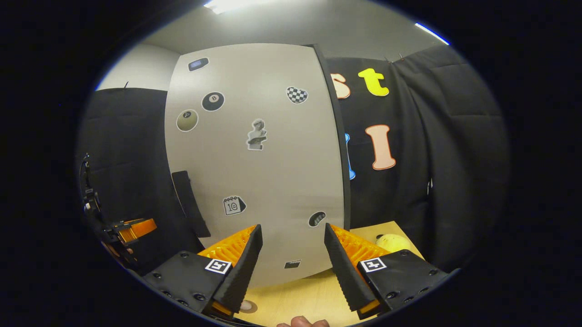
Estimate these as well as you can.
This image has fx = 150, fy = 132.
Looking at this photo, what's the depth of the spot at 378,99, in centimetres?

Estimated at 73 centimetres.

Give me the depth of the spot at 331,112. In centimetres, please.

29 centimetres, roughly.

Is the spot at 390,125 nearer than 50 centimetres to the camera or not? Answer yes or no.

No.

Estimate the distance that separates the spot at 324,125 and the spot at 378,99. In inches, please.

I'd say 31 inches.

